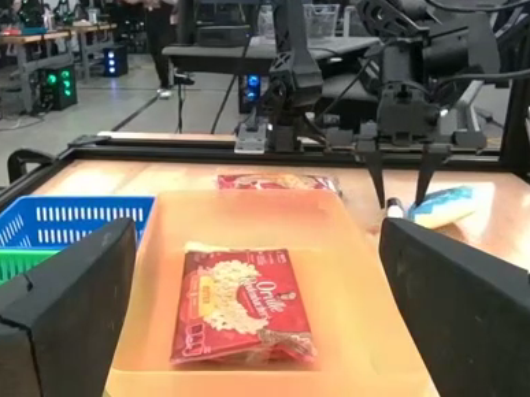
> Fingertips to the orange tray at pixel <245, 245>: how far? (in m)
0.38 meters.
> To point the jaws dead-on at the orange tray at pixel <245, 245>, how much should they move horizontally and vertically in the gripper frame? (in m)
0.02 meters to the right; 0.20 meters down.
